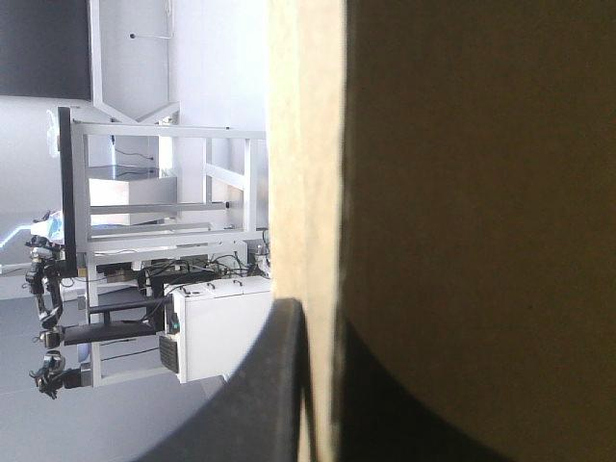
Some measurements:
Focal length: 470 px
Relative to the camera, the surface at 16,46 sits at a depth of 3.17 meters.
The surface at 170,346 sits 2.40 meters from the camera.
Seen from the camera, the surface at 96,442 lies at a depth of 2.72 meters.
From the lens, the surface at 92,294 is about 2.35 meters away.
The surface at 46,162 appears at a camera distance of 3.42 meters.
